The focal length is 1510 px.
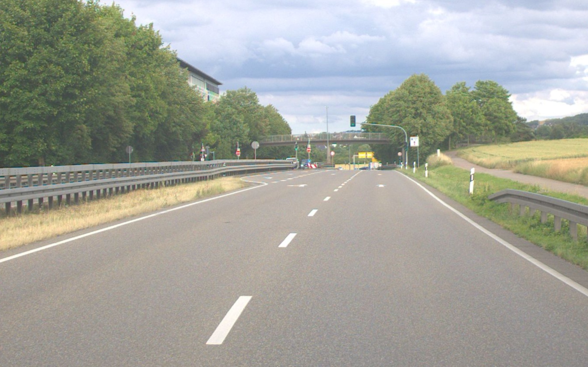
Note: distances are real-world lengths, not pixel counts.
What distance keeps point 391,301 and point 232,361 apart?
4.34 m

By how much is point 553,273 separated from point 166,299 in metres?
5.55

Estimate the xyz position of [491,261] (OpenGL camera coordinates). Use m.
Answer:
(2.64, -1.04, -20.15)

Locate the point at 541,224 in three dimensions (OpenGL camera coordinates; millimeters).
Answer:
(4781, -776, -29080)

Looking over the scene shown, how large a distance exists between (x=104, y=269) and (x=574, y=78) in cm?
653

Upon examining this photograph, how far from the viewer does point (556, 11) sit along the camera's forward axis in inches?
774

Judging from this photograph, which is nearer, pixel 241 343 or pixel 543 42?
pixel 241 343

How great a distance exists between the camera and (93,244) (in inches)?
920

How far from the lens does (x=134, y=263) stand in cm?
1961

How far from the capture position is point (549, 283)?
17.0m

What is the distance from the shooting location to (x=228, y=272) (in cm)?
1836

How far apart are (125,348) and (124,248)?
36.5ft

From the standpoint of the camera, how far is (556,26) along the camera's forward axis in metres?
19.7

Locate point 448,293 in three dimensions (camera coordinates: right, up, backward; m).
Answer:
(1.62, -1.15, -15.90)

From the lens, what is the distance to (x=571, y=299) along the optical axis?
15.2m

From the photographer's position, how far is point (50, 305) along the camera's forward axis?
14.6 m

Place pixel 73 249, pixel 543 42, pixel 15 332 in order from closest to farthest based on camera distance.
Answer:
pixel 15 332, pixel 543 42, pixel 73 249

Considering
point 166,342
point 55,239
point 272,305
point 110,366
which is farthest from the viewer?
point 55,239

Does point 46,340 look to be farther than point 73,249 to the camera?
No

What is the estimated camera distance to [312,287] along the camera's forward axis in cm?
1651

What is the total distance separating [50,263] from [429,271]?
4.89m

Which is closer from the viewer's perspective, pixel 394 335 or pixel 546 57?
pixel 394 335

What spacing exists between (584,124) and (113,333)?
30.1 feet
